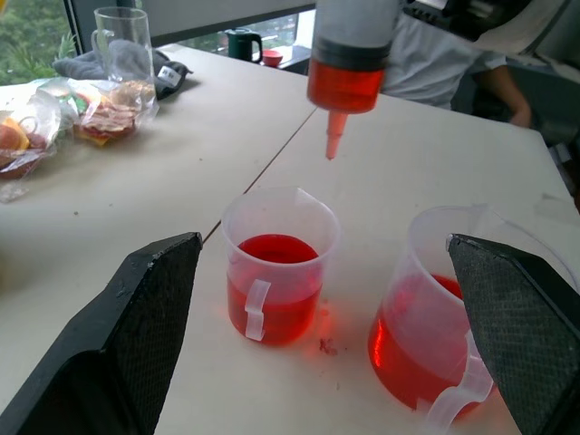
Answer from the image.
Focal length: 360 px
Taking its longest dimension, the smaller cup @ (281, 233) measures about 11cm.
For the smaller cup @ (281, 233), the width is 6cm.
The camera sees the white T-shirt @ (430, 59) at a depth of 94cm.
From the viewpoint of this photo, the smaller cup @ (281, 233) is 27cm away.
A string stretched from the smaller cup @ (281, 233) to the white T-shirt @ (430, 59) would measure 88cm.
